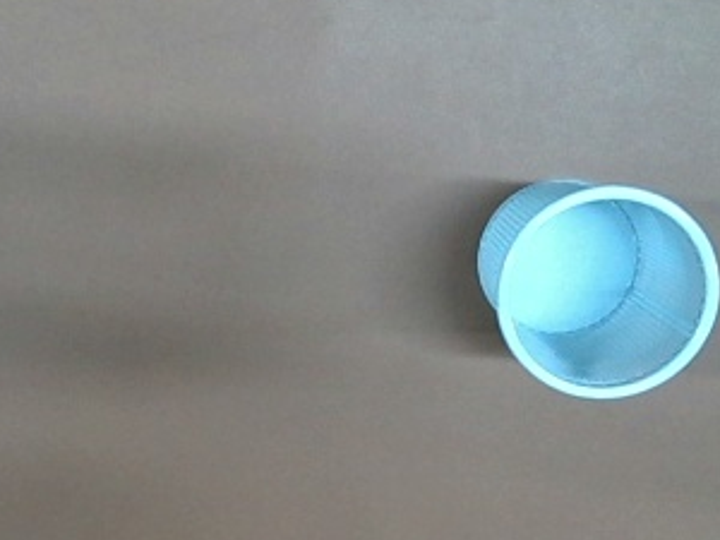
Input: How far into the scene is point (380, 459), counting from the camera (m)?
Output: ~0.510 meters
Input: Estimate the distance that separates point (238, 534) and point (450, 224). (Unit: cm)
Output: ~21.0 centimeters
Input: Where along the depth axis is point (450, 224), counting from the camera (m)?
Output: ~0.484 meters
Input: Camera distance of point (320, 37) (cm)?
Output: ~46.5 centimeters
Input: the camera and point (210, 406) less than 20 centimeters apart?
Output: No
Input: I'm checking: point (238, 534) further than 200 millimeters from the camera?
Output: Yes
